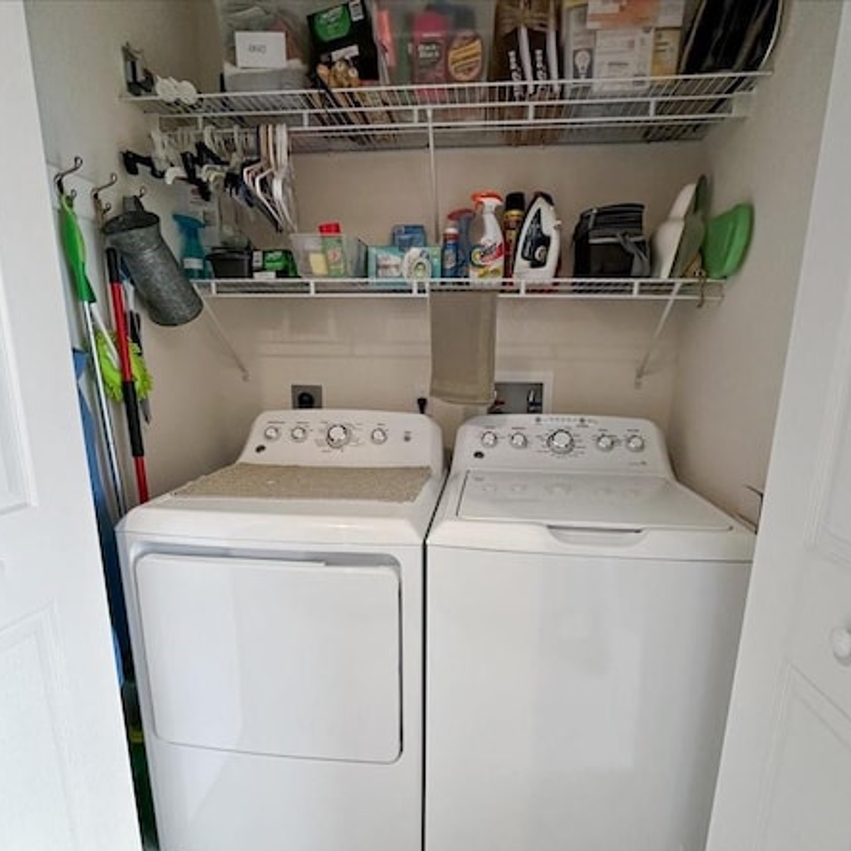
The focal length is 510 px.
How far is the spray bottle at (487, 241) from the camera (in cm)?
155.7
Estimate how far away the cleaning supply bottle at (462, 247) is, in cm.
166.6
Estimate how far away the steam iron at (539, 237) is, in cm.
158.0
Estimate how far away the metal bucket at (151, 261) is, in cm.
142.8
